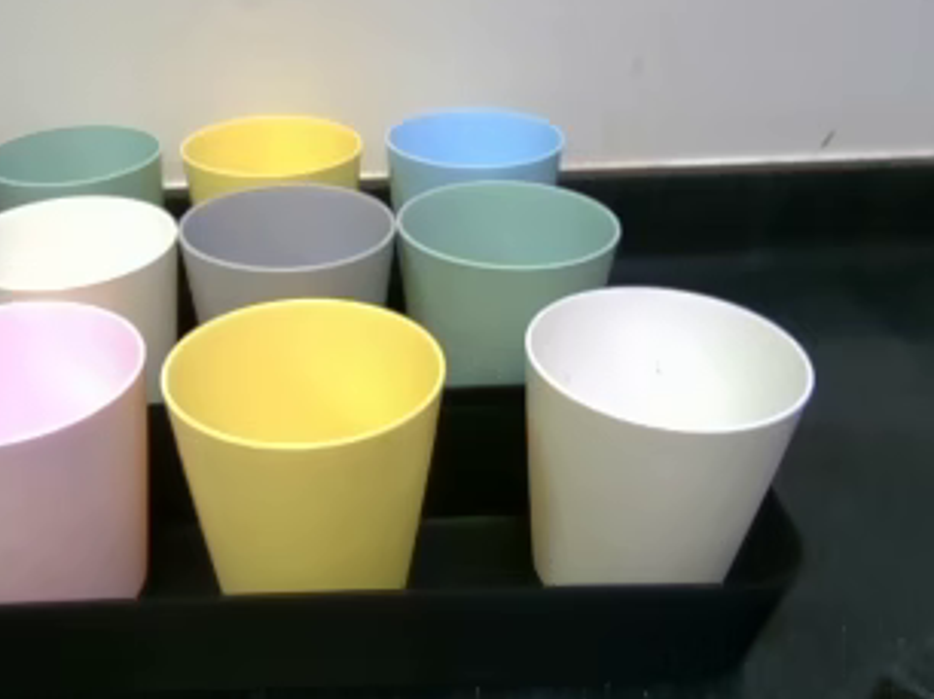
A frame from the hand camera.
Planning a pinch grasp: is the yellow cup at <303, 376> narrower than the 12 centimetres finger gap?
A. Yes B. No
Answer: A. Yes
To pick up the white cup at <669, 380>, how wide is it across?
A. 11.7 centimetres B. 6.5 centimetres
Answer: B. 6.5 centimetres
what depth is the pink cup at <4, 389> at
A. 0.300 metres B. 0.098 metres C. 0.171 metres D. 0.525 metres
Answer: A. 0.300 metres
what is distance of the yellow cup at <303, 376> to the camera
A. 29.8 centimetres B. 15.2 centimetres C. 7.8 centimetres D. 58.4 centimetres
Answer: A. 29.8 centimetres
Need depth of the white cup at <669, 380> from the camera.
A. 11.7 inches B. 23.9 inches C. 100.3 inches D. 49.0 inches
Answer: A. 11.7 inches
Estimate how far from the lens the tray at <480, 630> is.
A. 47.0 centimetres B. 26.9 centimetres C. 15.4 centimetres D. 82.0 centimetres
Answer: B. 26.9 centimetres
